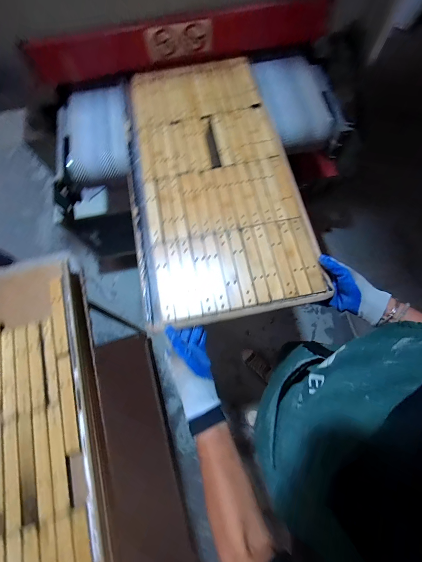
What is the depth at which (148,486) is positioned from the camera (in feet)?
4.08

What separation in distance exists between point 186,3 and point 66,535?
127.5 cm

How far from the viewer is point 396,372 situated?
0.24 metres

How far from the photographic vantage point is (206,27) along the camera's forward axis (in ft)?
2.40

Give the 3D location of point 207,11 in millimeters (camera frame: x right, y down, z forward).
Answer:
(-10, -767, 719)

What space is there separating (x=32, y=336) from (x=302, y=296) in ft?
1.98

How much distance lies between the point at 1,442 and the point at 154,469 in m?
1.08

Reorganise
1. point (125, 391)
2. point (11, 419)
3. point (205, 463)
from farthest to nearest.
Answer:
point (125, 391), point (11, 419), point (205, 463)

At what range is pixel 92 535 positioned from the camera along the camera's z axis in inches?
17.62

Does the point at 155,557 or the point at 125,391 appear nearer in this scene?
the point at 155,557

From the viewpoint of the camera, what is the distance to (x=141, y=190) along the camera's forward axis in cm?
65.1

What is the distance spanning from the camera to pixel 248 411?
1.27 metres

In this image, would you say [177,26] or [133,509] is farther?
[133,509]

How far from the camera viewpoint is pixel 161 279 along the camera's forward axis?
0.57 meters

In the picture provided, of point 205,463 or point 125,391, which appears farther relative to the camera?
point 125,391

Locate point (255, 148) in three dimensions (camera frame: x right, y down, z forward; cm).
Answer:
(11.7, -35.4, 67.3)

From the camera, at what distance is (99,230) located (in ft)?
4.29

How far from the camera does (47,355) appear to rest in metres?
0.55

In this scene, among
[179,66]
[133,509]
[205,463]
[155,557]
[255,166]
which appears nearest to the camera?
[205,463]

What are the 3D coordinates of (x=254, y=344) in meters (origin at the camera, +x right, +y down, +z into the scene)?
(0.234, 0.343, 1.374)

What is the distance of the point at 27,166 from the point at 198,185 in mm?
2220

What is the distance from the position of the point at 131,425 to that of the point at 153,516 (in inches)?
17.71

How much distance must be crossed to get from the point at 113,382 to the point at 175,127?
1490 mm
